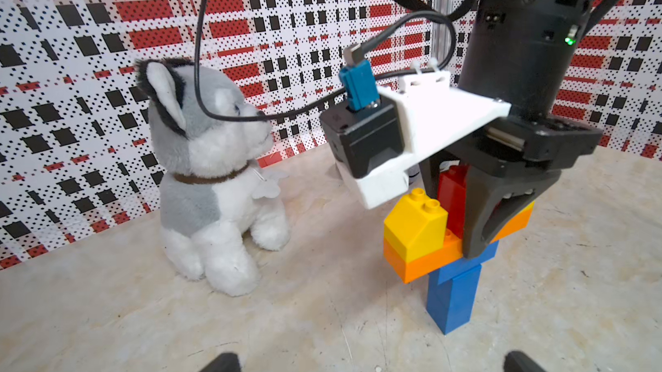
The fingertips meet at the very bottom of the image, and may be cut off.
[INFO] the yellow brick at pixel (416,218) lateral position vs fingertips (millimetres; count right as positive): +32
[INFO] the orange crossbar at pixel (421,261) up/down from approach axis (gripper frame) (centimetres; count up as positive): -2.9
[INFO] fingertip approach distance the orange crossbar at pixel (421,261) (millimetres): 94
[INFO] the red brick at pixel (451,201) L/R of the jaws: right
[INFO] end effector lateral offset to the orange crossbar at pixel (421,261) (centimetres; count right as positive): +3.7
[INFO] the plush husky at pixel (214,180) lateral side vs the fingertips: left
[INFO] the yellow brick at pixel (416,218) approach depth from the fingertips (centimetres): 9.9
